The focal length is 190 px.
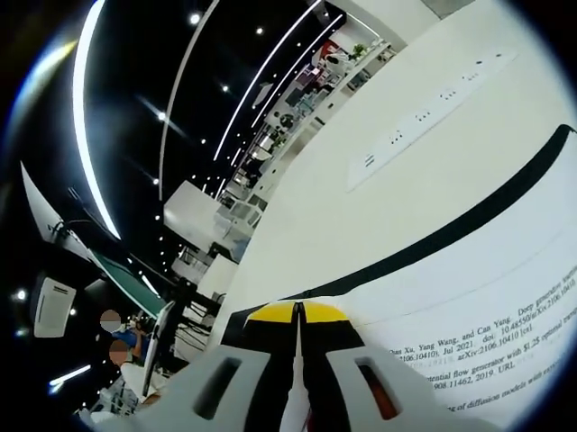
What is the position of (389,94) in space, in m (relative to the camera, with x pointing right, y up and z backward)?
(0.167, 0.225, -0.254)

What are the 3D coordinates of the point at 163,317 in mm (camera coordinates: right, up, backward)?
(-304, -223, -316)

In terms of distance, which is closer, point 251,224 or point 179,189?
point 251,224

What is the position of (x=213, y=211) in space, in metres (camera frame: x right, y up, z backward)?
(-1.951, 0.195, -4.194)

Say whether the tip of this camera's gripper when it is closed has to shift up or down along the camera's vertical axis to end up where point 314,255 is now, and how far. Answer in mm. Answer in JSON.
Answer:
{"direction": "up", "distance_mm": 27}

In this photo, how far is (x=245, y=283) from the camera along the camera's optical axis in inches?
13.80

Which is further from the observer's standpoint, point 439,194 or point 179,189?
point 179,189

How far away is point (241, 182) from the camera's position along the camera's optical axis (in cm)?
513.8

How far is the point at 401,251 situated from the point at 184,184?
5.218 metres

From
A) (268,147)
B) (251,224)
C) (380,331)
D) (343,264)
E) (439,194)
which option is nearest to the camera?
(380,331)

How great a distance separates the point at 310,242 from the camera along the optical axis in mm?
211

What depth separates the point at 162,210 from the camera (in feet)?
12.990

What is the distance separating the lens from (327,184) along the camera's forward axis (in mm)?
270

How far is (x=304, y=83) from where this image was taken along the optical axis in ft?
12.398

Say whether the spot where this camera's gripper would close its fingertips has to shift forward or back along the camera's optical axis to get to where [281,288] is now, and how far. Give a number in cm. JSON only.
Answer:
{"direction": "forward", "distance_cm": 7.8}

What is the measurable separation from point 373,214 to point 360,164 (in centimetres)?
9.8

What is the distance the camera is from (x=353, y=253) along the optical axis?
0.135m

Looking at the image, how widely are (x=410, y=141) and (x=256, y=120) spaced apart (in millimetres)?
6146

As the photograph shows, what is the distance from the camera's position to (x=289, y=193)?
0.474 metres

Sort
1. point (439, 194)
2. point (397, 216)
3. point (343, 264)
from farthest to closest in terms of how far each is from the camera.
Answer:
point (343, 264) → point (397, 216) → point (439, 194)

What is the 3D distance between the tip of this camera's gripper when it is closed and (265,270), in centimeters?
17.1

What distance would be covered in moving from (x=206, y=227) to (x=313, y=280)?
14.091 ft

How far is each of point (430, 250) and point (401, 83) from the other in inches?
12.61

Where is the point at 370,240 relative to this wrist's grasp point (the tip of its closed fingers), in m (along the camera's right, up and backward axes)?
(0.048, 0.047, -0.002)

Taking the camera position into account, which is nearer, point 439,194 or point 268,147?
point 439,194

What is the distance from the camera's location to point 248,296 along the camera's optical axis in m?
0.287

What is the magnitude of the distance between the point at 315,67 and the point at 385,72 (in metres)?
4.616
